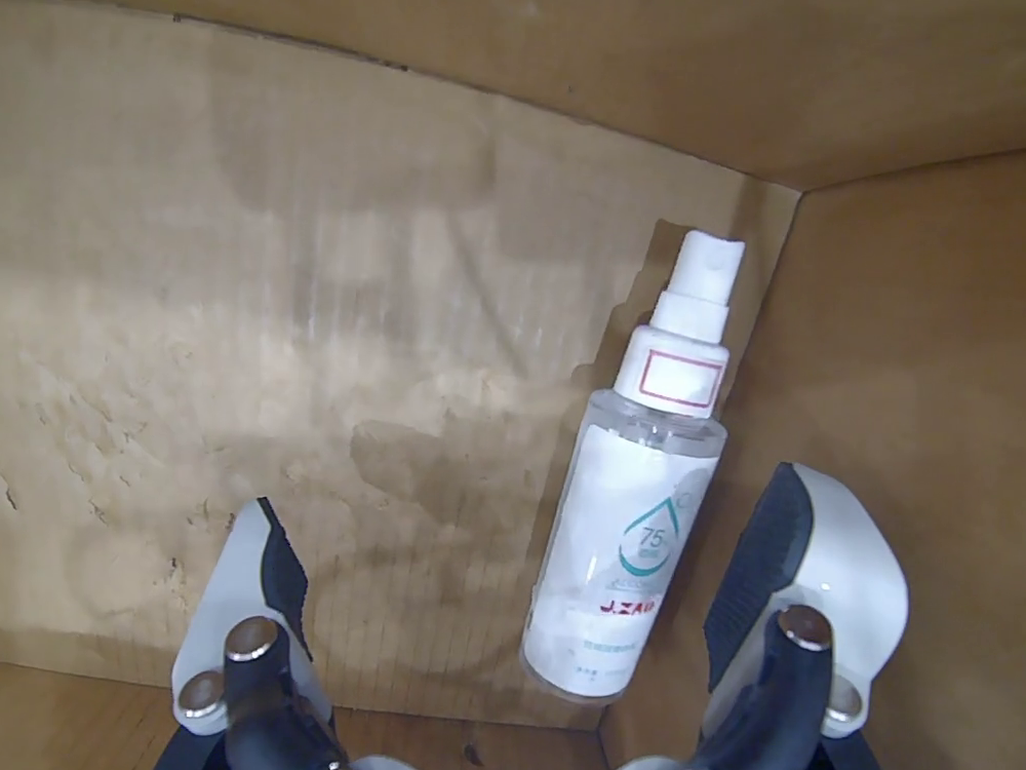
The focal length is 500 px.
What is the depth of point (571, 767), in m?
0.200
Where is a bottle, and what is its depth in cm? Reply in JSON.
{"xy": [652, 439], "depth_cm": 12.8}
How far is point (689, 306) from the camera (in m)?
0.124
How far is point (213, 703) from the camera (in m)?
0.075
